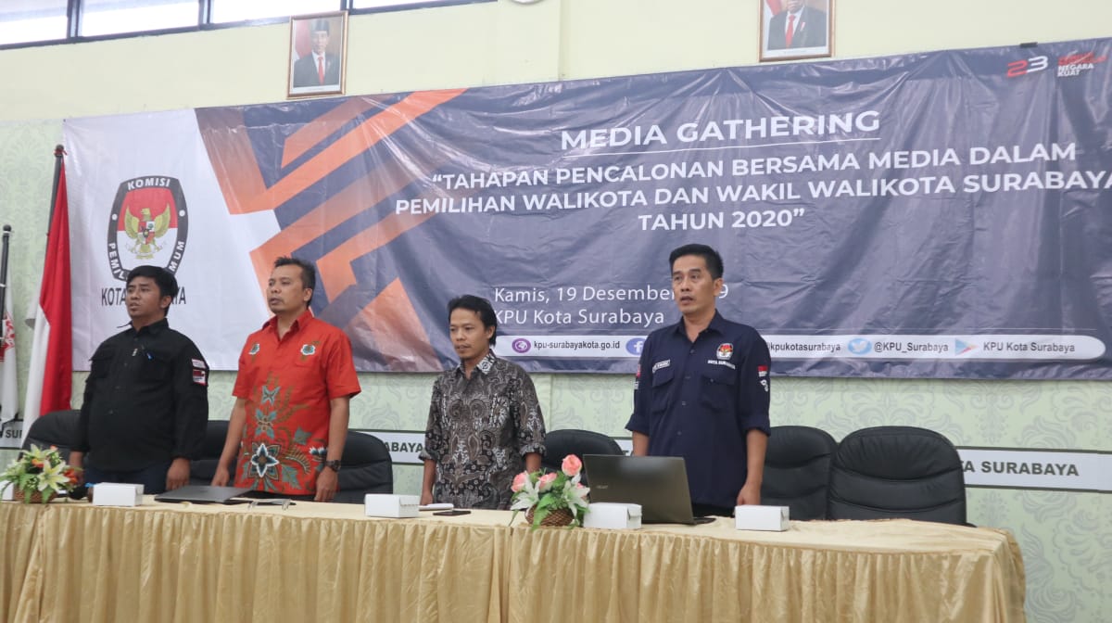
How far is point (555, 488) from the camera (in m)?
2.385
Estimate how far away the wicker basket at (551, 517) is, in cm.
238.1
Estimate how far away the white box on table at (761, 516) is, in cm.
233.2
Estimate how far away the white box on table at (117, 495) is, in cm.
282.6
